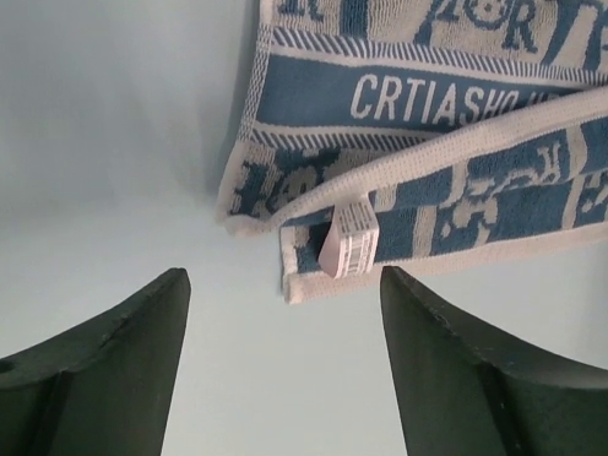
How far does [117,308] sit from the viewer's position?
10.7 centimetres

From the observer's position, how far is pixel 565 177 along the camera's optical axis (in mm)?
243

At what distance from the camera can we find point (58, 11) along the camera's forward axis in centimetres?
14.5

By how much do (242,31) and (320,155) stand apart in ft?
0.18

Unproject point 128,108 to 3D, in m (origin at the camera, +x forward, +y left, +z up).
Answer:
(0.165, 0.062, 0.042)

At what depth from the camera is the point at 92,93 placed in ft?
0.52

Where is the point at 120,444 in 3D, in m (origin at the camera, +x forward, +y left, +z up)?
(0.091, 0.035, -0.041)

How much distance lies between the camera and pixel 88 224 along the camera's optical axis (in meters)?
0.17

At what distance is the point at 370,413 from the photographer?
0.29 meters

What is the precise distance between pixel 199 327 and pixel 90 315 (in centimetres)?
4.6

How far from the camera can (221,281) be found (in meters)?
0.21

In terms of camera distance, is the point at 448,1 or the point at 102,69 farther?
the point at 448,1

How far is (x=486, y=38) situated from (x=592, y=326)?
10.59 inches

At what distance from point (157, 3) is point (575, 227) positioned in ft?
0.86

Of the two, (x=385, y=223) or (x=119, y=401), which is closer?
(x=119, y=401)

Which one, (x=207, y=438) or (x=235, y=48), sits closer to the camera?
(x=235, y=48)

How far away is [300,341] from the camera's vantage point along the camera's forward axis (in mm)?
245

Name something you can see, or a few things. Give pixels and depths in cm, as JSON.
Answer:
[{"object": "white label", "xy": [352, 235], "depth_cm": 19.3}]
